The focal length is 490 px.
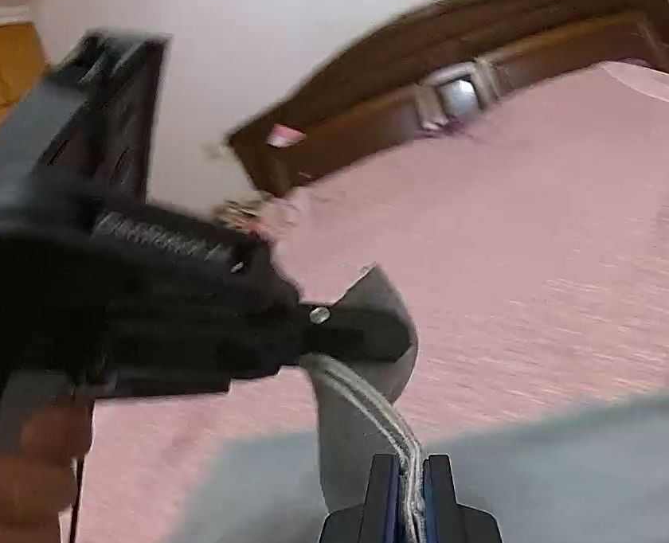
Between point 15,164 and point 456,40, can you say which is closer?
point 15,164

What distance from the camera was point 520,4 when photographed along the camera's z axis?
1824 mm

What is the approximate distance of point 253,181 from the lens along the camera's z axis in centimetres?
251.7

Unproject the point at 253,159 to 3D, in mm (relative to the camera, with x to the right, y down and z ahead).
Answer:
(-423, -577, 2472)

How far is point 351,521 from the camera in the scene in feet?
0.288

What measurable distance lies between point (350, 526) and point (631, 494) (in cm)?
17.0

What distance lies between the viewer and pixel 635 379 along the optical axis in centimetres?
26.0

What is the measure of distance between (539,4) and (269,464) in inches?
85.08

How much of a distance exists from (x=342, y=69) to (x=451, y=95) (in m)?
0.511

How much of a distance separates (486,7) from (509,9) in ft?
0.330

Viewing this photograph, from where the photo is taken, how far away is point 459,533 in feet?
0.261

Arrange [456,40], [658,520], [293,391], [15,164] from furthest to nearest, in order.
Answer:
[456,40] > [293,391] > [658,520] > [15,164]

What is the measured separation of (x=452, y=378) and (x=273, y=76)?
228.7 centimetres

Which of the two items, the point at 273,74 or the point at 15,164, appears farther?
the point at 273,74

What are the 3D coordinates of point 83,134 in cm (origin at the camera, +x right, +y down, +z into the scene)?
(-6.6, -3.7, 11.2)

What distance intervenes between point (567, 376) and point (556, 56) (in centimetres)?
203.8

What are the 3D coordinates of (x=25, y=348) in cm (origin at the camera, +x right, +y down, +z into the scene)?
(-6.9, 1.4, 9.3)

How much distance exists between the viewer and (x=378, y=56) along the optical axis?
208.8 centimetres

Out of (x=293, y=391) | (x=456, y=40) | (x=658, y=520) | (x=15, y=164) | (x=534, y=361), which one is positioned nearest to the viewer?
(x=15, y=164)

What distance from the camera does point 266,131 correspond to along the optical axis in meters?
2.392

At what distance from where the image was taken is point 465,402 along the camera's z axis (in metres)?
0.329

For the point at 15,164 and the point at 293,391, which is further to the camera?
the point at 293,391

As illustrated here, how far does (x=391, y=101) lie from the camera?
7.028 ft
